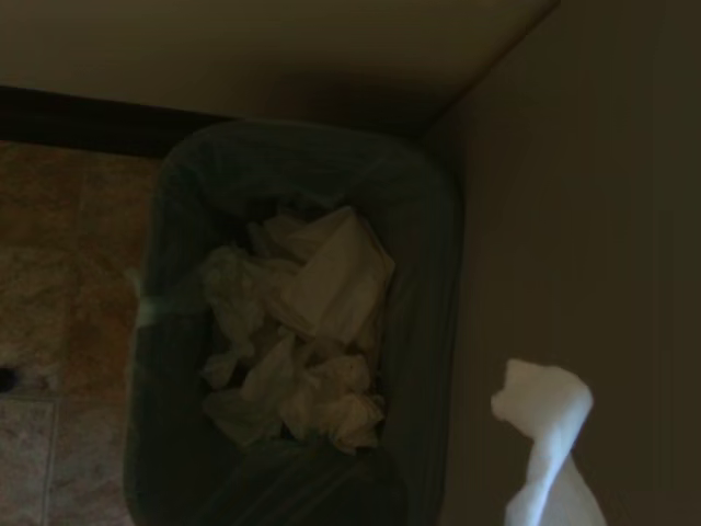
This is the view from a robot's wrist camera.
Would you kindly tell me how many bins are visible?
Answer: Just one bin.
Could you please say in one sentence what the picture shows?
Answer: The picture shows a dimly lit, lined waste bin from above, with crumpled pale paper-like pieces inside and a white, soft-looking object at the lower right.
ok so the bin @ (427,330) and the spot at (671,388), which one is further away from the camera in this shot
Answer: The bin @ (427,330).
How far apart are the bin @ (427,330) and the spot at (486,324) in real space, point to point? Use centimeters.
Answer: 9.0 cm.
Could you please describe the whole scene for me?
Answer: This is a dim view looking down into a lined, dark bin that holds crumpled, pale, paper-like pieces. The bin stands on a brownish tiled floor, beside a wall with a dark baseboard and a plain flat surface on the right. A brighter white, soft-looking object is at the lower right.
